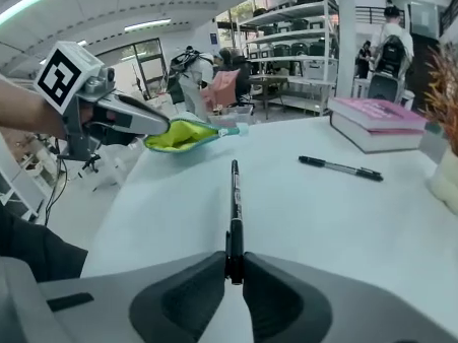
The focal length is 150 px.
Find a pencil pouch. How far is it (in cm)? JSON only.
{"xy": [186, 134], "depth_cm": 24.5}
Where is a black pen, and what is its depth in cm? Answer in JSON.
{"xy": [362, 173], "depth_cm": 21.2}
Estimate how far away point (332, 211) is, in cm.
17.6
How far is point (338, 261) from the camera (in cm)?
12.9
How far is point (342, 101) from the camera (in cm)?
29.9
